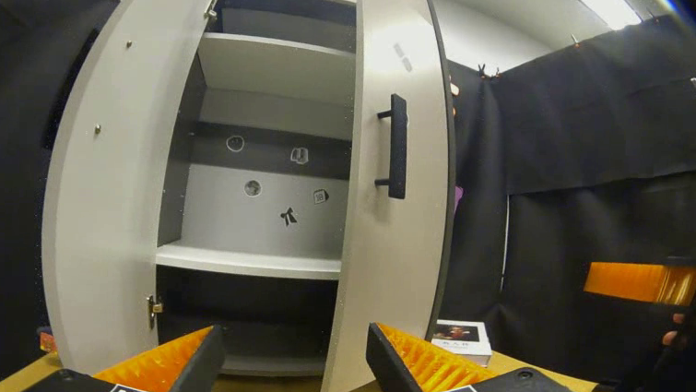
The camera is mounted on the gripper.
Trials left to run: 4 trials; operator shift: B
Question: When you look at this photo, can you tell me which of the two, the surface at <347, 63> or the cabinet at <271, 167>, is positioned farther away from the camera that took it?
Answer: the cabinet at <271, 167>

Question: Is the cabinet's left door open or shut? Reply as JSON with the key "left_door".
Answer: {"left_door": "open"}

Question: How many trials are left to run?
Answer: There are 4 trials left to run.

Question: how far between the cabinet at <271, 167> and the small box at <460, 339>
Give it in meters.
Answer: approx. 0.650m

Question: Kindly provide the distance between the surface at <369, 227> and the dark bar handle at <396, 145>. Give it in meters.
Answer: approx. 0.128m

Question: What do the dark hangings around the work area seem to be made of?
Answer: Black fabric

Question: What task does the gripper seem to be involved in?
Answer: Opening or closing a cabinet

